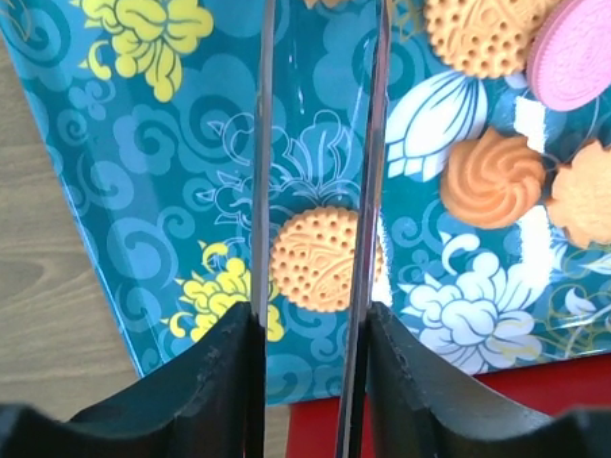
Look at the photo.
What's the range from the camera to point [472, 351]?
Approximately 24.3 cm
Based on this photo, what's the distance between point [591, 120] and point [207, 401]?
Approximately 19.3 cm
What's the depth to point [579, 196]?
Approximately 20.5 cm
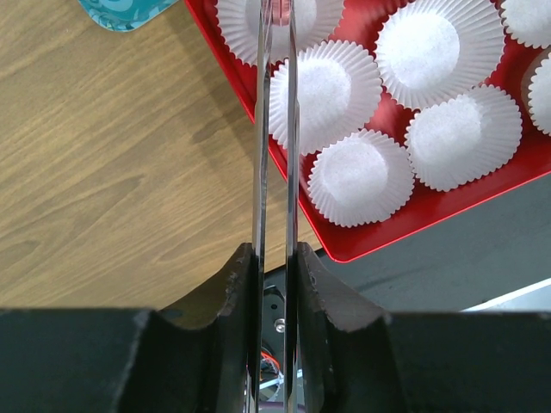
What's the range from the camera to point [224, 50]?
Approximately 21.2 cm
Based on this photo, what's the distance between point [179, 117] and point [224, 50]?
Approximately 6.8 cm
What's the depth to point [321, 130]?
Approximately 24.4 cm
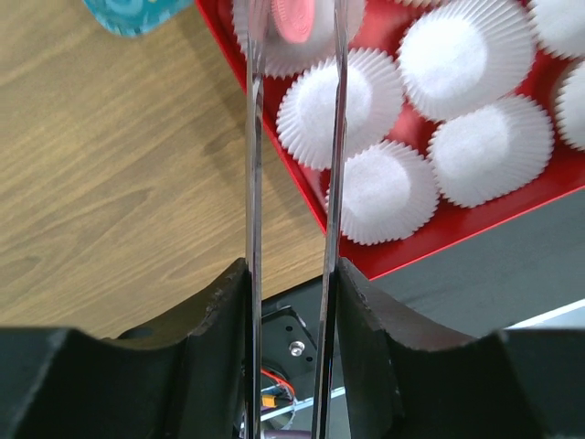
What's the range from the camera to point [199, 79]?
Approximately 24.5 cm
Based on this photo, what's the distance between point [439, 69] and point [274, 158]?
Approximately 12.5 cm
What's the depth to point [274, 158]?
Approximately 26.7 cm
